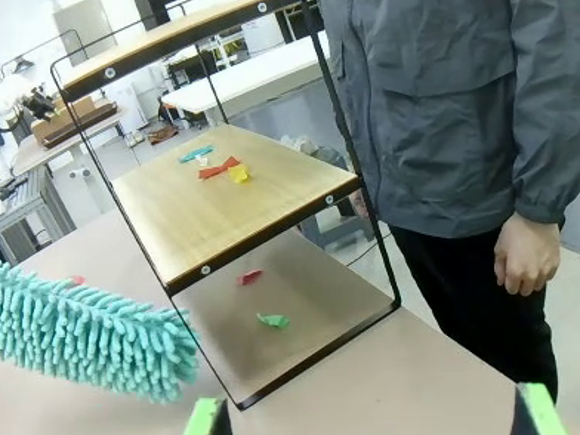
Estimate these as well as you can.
> What's the z-distance of point (247, 68) from the camera? Roughly is fine.
229 cm.
> What's the camera depth reading for point (557, 296)? Roughly is fine.
162 cm.
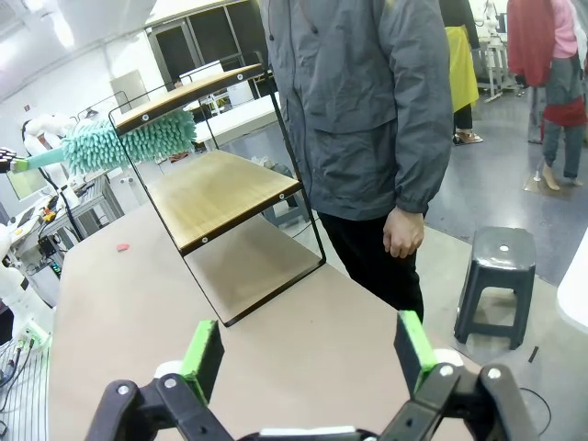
> What's the z-distance of point (412, 104) from the camera? Roughly is fine.
50 cm.
> What's the camera depth reading for point (457, 292)? Roughly is fine.
142 cm.
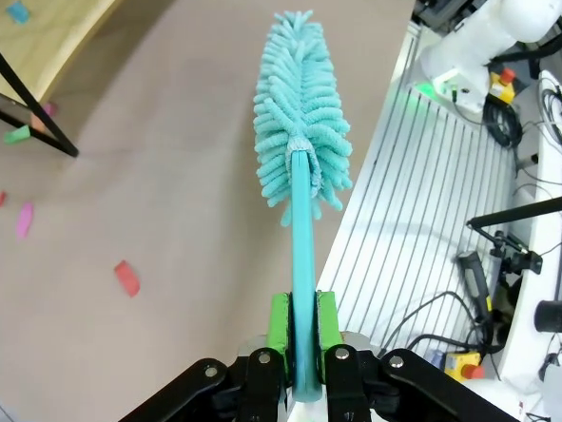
> What's the z-distance of point (429, 7) from the camera? Roughly is fine.
165 cm.
> What's the camera depth reading for point (377, 394)? Roughly is fine.
10 cm.
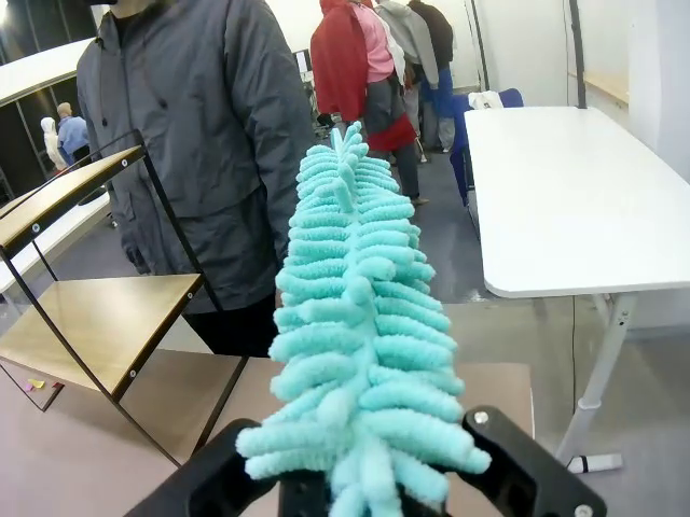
> What's the z-distance of point (163, 303) from the camera? Roughly is fine.
44 cm.
> What's the camera depth reading for point (248, 232)? Roughly is fine.
67 cm.
